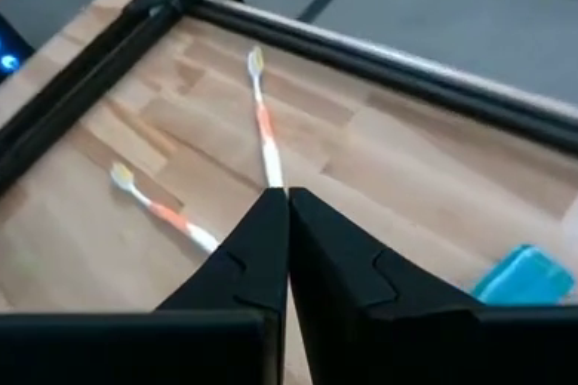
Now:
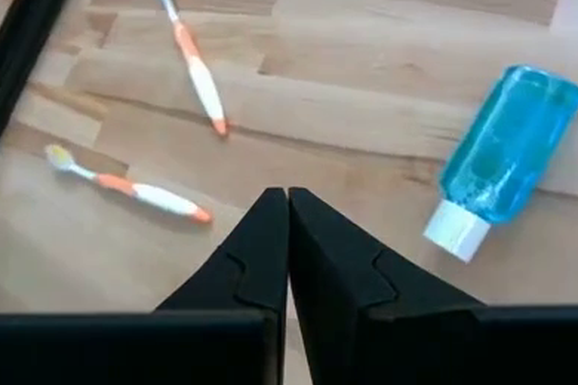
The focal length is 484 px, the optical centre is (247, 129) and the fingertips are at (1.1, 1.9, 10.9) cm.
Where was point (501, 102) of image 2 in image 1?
[513, 267]
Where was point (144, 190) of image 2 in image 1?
[196, 232]
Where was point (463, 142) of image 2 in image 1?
[478, 287]
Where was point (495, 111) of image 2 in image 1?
[507, 271]
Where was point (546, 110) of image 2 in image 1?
[545, 284]
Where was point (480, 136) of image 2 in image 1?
[493, 287]
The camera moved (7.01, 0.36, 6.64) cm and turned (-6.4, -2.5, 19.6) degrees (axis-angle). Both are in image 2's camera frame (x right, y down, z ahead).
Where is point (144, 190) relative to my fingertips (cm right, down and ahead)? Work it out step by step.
In image 1: (196, 232)
Lens distortion: small
Without the rotation = (196, 232) rotated by (6.4, 2.5, -19.6) degrees = (245, 185)
Disparity in x = 245 - 144 = 101 px
Pixels from centre = 245 - 247 = -2 px
Depth = (focal length * move right - pixels from centre * move ahead) / disparity = (484 * 7.01 - (-2) * 6.64) / 101 = (3392.84 - (-13.28)) / 101 = 3406.12 / 101 = 33.7 cm
Right of the camera = (x - centre x) * depth / focal length = (144 - 247) * 33.7 / 484 = -7.2 cm
Down from the camera = (y - centre y) * depth / focal length = (190 - 129) * 33.7 / 484 = 4.2 cm
Offset = (right, down, depth) - fingertips = (-7.2, 4.2, 33.7) - (1.1, 1.9, 10.9) = (-8.3, 2.3, 22.8) cm
Between the fingers? no
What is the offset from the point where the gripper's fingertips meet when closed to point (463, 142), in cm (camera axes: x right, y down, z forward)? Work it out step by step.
In image 1: (478, 287)
Lens distortion: small
Without the rotation = (478, 287) rotated by (6.4, 2.5, -19.6) degrees = (530, 144)
Disparity in x = 530 - 463 = 67 px
Pixels from centre = 530 - 247 = 283 px
Depth = (focal length * move right - pixels from centre * move ahead) / disparity = (484 * 7.01 - 283 * 6.64) / 67 = (3392.84 - 1879.12) / 67 = 1513.72 / 67 = 22.6 cm
Right of the camera = (x - centre x) * depth / focal length = (463 - 247) * 22.6 / 484 = 10.1 cm
Down from the camera = (y - centre y) * depth / focal length = (142 - 129) * 22.6 / 484 = 0.6 cm
Offset = (right, down, depth) - fingertips = (10.1, 0.6, 22.6) - (1.1, 1.9, 10.9) = (9.0, -1.3, 11.7) cm
Between the fingers? no
